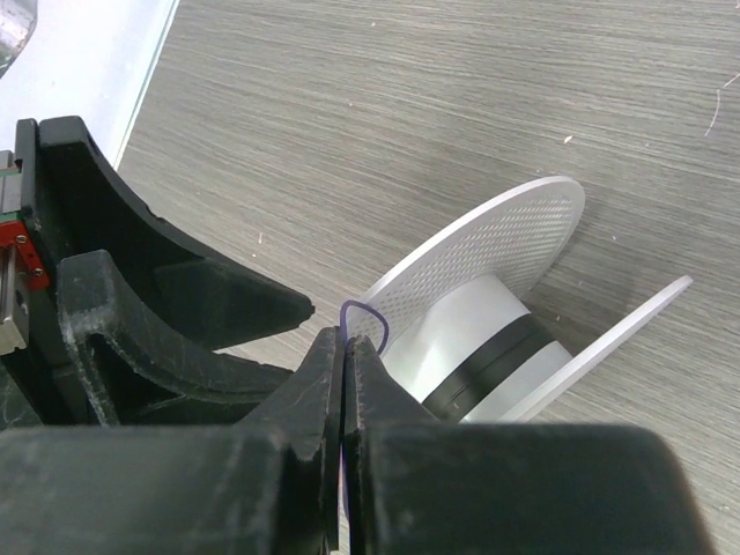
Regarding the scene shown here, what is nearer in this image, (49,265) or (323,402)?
(323,402)

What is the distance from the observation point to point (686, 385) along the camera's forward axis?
0.301 m

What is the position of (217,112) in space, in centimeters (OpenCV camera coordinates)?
(-15.7, -17.0, 51.3)

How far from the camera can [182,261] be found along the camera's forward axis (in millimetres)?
178

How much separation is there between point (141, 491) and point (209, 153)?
1.711 ft

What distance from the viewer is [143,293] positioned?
0.586 ft

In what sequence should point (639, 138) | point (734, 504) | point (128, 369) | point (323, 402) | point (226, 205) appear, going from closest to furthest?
point (323, 402) < point (128, 369) < point (734, 504) < point (639, 138) < point (226, 205)

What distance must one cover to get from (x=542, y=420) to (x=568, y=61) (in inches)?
9.86

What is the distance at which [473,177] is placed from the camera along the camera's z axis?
37.9cm

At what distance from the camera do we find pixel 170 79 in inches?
21.85

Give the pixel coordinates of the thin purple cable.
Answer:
(385, 328)

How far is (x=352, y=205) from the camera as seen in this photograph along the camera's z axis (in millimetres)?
425

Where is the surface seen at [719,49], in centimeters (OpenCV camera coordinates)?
(21.7, -14.2, 31.6)

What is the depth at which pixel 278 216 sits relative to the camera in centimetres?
45.9

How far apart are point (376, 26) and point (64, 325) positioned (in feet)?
1.366

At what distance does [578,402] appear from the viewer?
12.85 inches

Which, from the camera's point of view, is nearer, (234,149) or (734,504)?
(734,504)

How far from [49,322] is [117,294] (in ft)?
0.132
